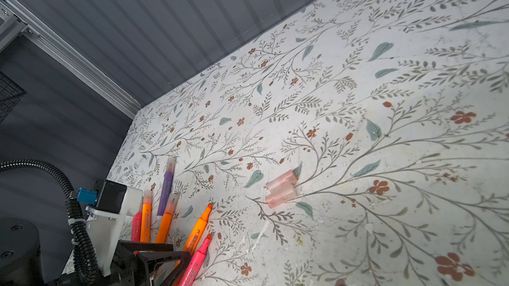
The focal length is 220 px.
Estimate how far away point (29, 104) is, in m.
0.61
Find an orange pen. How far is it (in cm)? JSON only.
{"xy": [172, 202], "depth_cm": 39.9}
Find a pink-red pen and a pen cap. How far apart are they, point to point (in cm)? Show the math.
Pink-red pen: pixel (185, 283), depth ≈ 29.0 cm
Pen cap: pixel (284, 193), depth ≈ 26.4 cm
Gap across the image ≈ 16.6 cm
Depth gap = 29.0 - 26.4 = 2.6 cm
Total distance = sqrt(gap across the image^2 + depth gap^2) = sqrt(16.6^2 + 2.6^2) = 16.8 cm
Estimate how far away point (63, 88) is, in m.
0.69
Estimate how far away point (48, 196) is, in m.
0.61
